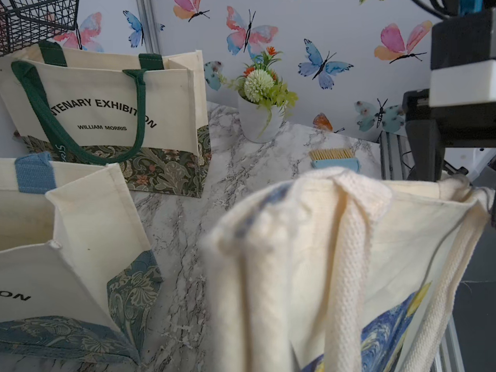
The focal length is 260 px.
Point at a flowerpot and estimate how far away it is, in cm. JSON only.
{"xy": [260, 131], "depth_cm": 64.0}
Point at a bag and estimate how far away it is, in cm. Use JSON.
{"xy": [97, 108], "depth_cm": 42.3}
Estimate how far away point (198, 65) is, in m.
0.46
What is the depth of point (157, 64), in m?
0.43
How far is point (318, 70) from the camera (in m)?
0.71
